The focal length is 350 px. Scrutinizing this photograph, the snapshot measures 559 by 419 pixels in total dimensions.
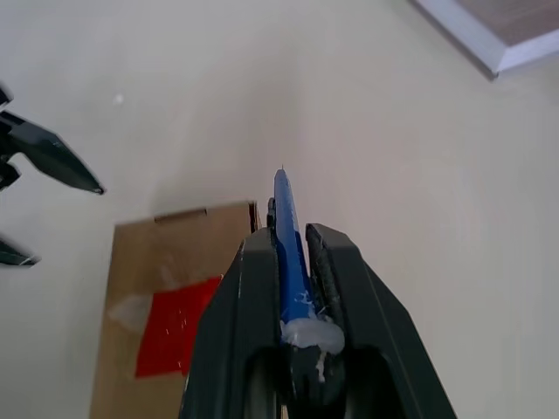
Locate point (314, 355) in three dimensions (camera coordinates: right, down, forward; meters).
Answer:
(0.007, 0.025, 0.058)

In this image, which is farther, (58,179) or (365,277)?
(58,179)

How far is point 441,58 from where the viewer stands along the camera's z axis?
32.7cm

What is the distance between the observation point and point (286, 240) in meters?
0.08

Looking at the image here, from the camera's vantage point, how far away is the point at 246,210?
0.649 ft

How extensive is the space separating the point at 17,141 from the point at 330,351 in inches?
7.94

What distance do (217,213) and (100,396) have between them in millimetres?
107

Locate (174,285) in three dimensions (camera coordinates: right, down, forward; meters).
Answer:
(-0.053, 0.040, 0.182)

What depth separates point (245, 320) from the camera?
0.198 ft

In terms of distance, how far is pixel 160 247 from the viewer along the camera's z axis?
195 millimetres

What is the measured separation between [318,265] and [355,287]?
0.037 feet

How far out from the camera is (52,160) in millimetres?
185

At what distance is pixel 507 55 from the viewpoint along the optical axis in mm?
295

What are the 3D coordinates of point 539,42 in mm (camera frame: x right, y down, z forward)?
(229, -144, 291)

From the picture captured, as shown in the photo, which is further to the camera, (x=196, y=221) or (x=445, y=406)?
(x=196, y=221)

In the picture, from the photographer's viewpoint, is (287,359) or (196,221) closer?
(287,359)

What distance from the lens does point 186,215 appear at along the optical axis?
204 millimetres

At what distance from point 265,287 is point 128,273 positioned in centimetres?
14.8

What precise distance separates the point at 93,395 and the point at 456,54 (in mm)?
390

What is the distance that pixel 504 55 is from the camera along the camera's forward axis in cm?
29.5

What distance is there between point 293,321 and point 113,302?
15.4 centimetres
